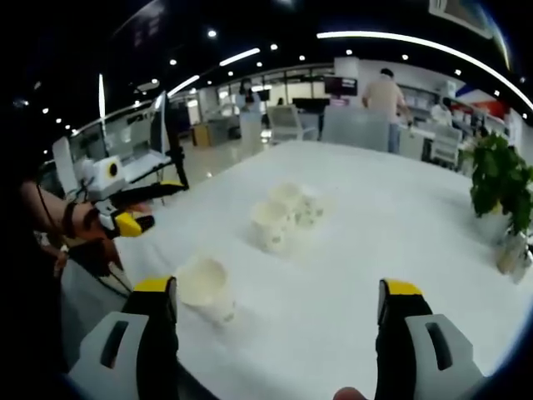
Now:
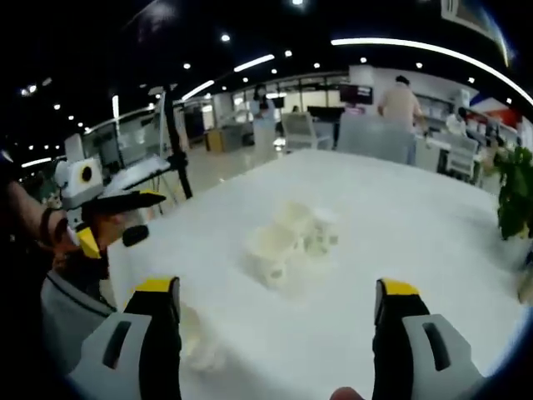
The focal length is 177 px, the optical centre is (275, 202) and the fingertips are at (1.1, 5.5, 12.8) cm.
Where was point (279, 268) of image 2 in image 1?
[278, 235]
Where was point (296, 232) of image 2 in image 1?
[288, 207]
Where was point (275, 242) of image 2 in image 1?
[273, 214]
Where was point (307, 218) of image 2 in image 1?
[298, 197]
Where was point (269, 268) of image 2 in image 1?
[269, 236]
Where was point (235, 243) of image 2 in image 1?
[236, 222]
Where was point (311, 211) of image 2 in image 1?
[300, 191]
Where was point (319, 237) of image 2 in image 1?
[307, 211]
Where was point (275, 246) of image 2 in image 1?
[273, 217]
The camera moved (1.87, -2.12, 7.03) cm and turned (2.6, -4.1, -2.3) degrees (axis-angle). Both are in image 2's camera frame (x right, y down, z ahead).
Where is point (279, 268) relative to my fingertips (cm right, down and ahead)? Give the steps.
Match in image 1: (278, 235)
Lens distortion: too large to triangulate
Depth ≈ 24.2 cm
Right of the camera ≈ 0.6 cm
Down from the camera ≈ 9.5 cm
From the fingertips = (right, down, depth) − fingertips = (0.6, 9.5, 24.2) − (1.1, 5.5, 12.8) = (-0.5, 4.0, 11.4) cm
If I closed now, would that point be between the fingertips? no
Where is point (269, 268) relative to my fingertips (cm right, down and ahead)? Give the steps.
Match in image 1: (269, 236)
Lens distortion: too large to triangulate
Depth ≈ 24.0 cm
Right of the camera ≈ -0.9 cm
Down from the camera ≈ 9.4 cm
From the fingertips = (right, down, depth) − fingertips = (-0.9, 9.4, 24.0) − (1.1, 5.5, 12.8) = (-2.0, 3.9, 11.2) cm
If I closed now, would that point be between the fingertips? no
